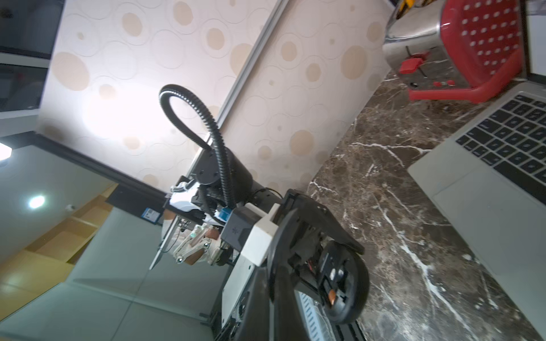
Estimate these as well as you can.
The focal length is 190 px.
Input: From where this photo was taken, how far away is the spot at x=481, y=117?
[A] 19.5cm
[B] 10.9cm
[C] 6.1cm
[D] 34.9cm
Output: D
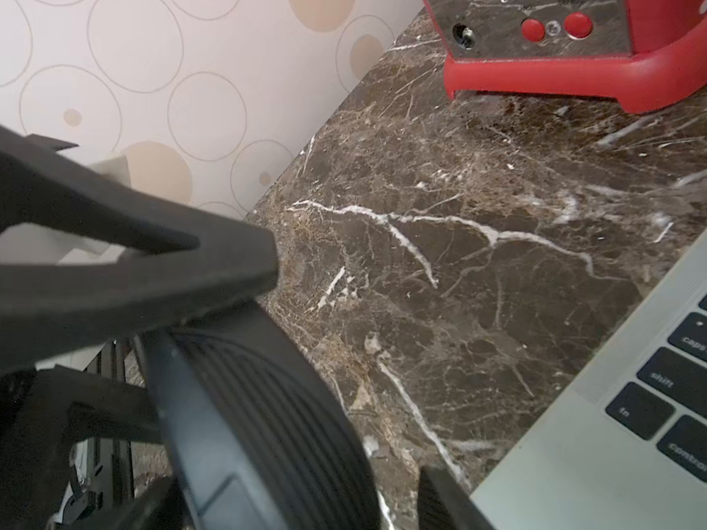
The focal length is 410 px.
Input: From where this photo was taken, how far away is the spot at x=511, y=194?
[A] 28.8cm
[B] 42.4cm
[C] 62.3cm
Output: A
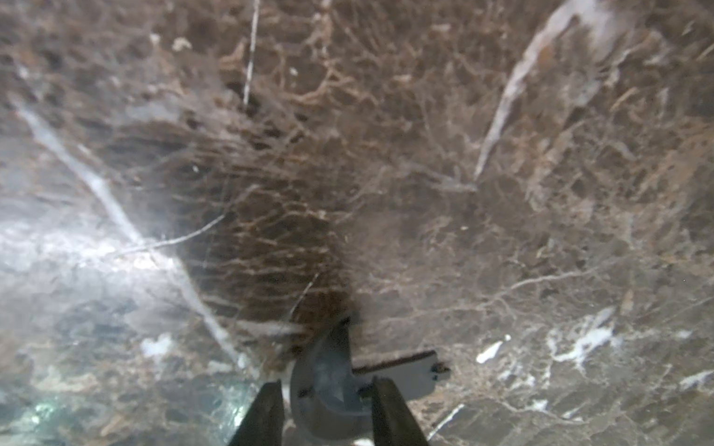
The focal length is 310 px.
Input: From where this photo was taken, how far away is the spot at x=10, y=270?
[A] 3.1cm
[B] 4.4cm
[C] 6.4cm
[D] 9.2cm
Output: C
